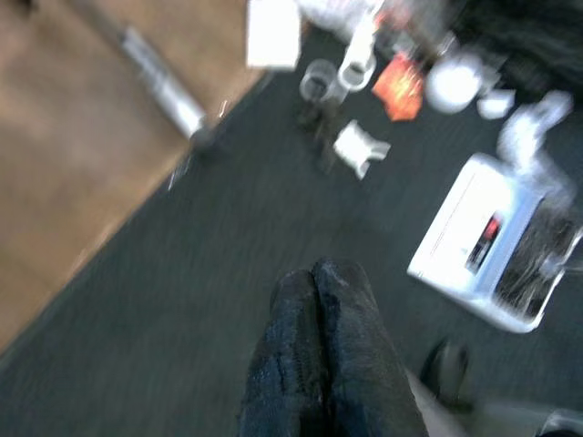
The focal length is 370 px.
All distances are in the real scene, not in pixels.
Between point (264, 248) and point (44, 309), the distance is 385 mm.
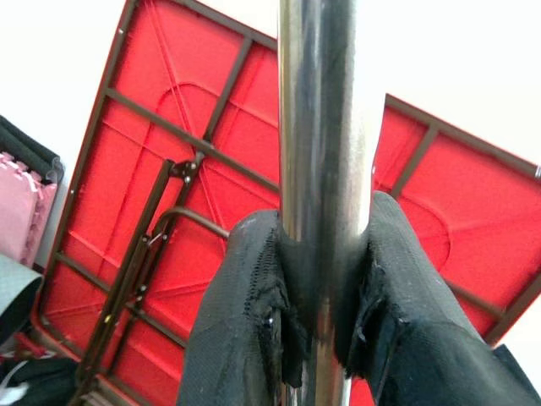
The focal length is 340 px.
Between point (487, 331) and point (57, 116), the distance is 1062 mm.
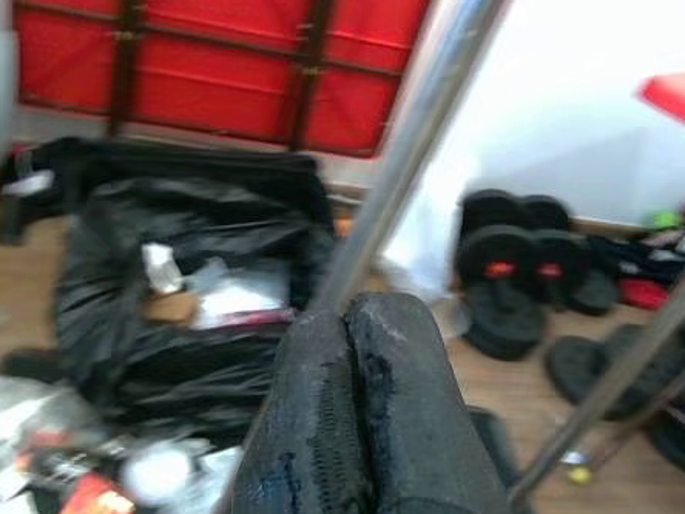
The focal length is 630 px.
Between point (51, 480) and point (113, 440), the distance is 100 mm.
